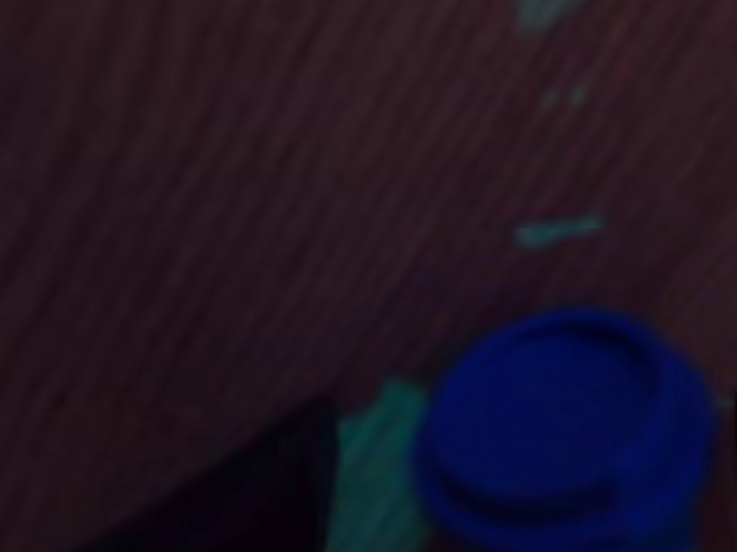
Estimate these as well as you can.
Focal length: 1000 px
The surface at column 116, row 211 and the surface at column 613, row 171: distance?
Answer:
They're about 6.2 cm apart.
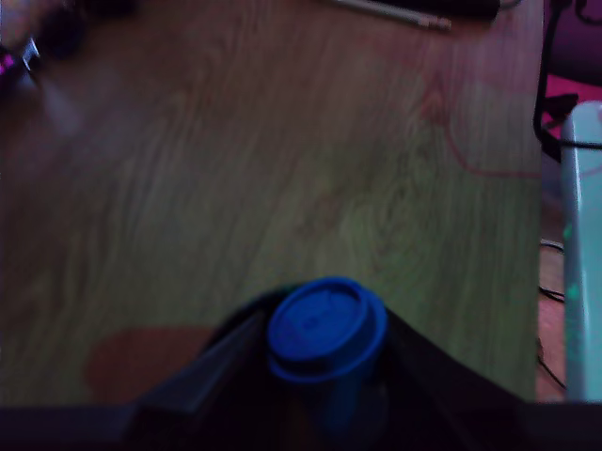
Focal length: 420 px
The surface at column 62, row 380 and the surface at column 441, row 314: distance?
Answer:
They're about 21.1 cm apart.
